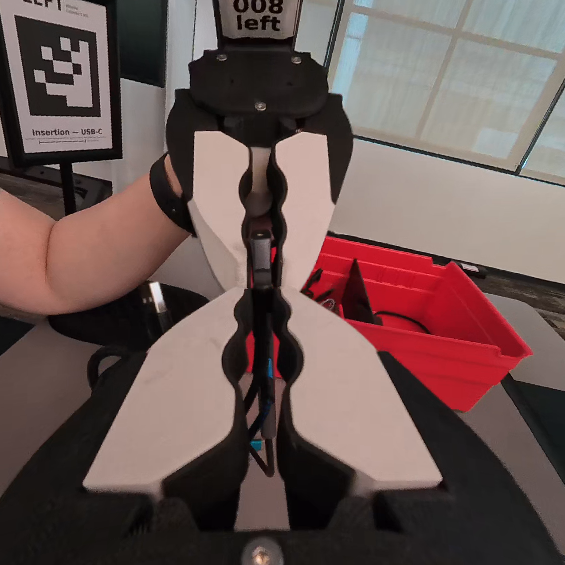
[request] Could you tell me how far apart the spot at pixel (82, 533) and the spot at pixel (441, 133) really are?
A. 29.0 inches B. 122.5 inches C. 59.6 inches
[reply] B
[request] Which is nearer to us in this shot, the spot at pixel (237, 289) or the spot at pixel (82, 533)?
A. the spot at pixel (82, 533) B. the spot at pixel (237, 289)
[reply] A
[request] Work out whether the spot at pixel (227, 388) or the spot at pixel (561, 205) is the more distant one.
A. the spot at pixel (227, 388) B. the spot at pixel (561, 205)
[reply] B
[request] How far apart, point to point, are the spot at pixel (475, 225) and the spot at pixel (227, 388)?
A. 127.4 inches B. 190.9 inches
[reply] A
[request] How far into the scene is the spot at pixel (475, 225), counting from the camera?
A. 114.4 inches B. 56.9 inches
[reply] A
